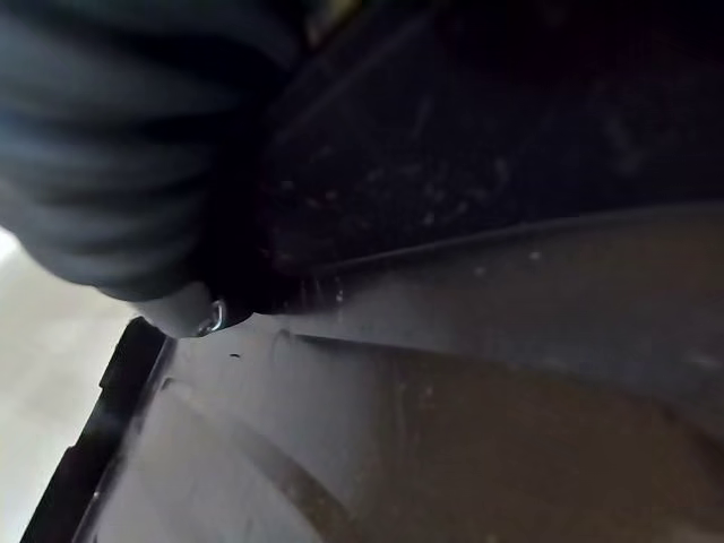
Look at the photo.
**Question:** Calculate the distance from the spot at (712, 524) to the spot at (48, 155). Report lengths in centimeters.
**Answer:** ~12.1 cm

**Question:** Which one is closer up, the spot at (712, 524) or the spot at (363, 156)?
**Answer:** the spot at (712, 524)

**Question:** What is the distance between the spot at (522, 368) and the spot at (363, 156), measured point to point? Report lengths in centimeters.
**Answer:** ~5.5 cm

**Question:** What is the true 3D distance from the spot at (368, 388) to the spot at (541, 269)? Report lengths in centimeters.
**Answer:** ~4.9 cm

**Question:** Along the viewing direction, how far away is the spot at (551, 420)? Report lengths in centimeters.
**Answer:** ~6.1 cm

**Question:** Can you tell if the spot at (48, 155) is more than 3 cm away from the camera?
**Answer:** yes

